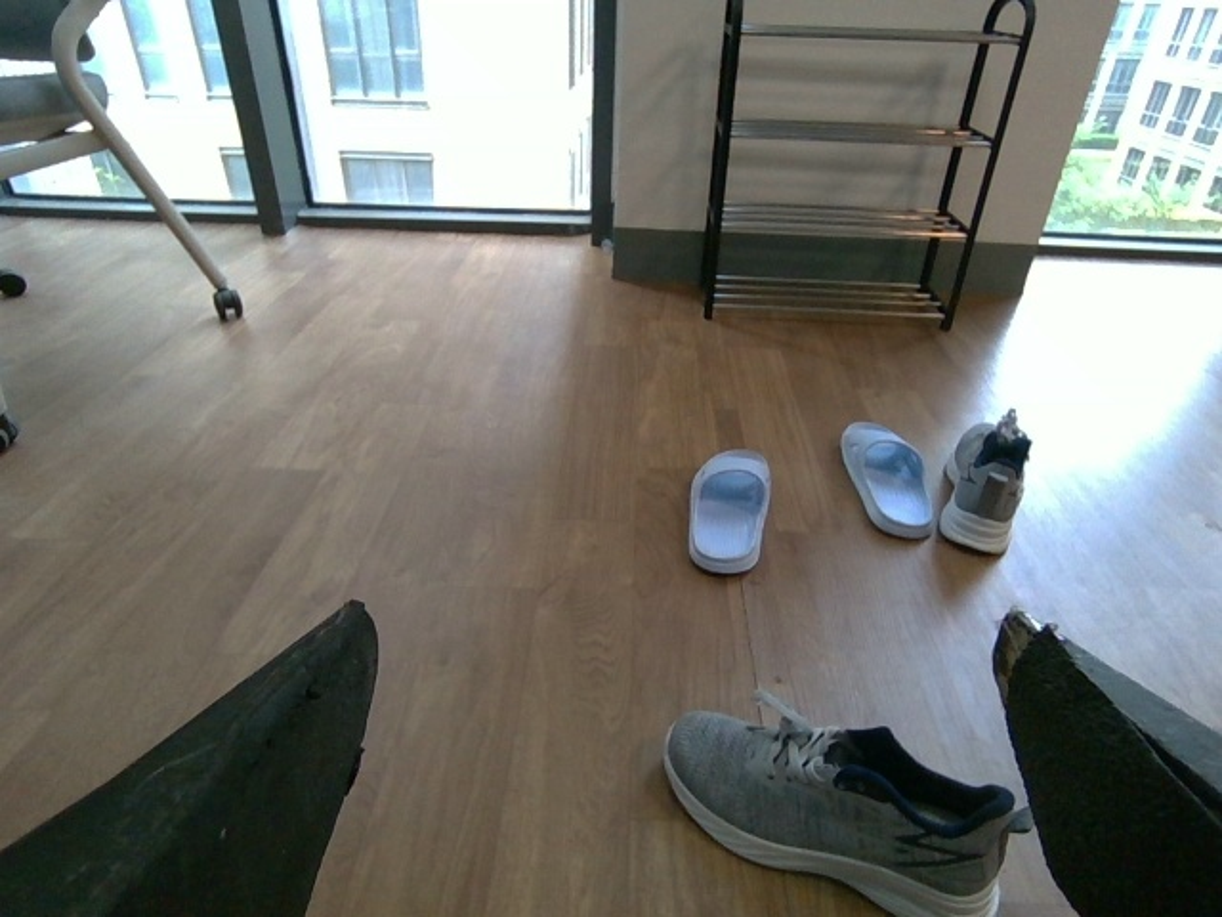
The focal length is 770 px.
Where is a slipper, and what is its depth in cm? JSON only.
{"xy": [732, 488], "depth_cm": 97.8}
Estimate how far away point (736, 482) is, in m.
0.99
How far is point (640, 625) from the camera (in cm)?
79.7
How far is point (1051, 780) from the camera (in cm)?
8.7
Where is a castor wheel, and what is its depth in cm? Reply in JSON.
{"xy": [226, 300], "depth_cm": 156.0}
